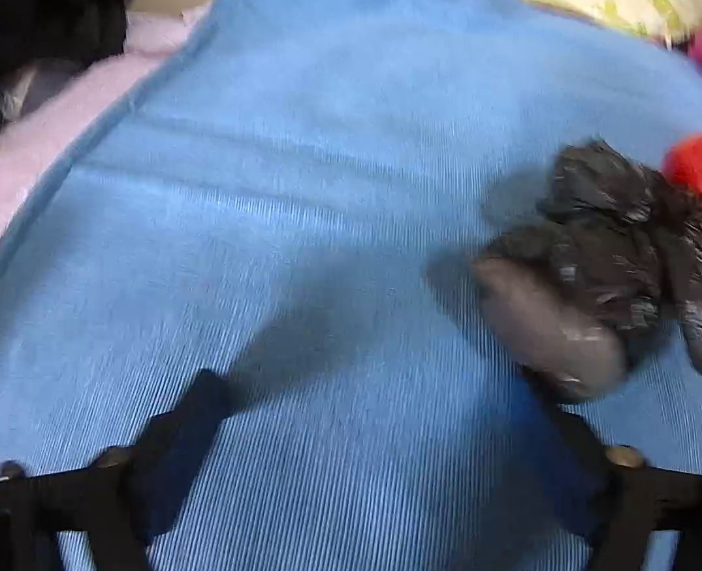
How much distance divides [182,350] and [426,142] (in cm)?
14.8

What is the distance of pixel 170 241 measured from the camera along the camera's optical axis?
15.3 cm

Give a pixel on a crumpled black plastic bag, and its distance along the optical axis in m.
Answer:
[621,256], 0.098 m

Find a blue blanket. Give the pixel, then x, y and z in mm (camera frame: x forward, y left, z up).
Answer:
(314, 184), at (170, 16, 44)

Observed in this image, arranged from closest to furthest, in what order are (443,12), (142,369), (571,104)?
1. (142,369)
2. (571,104)
3. (443,12)

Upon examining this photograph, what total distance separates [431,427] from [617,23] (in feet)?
2.44

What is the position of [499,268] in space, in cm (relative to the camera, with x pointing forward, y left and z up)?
(10.6, -4.1, 0.5)

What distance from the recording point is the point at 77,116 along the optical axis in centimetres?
24.5

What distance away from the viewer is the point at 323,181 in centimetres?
17.2

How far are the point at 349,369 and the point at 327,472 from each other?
0.108 feet

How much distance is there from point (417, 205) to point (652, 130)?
209 millimetres

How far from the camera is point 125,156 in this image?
0.633ft

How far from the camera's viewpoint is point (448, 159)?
0.18m

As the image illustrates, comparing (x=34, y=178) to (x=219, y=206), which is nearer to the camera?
(x=219, y=206)

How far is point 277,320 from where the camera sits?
133 millimetres

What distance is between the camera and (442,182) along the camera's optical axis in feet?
0.56

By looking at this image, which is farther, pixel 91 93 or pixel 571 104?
pixel 91 93

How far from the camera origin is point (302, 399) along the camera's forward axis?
11.7cm

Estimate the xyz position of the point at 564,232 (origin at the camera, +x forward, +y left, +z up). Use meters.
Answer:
(0.106, -0.063, 0.015)
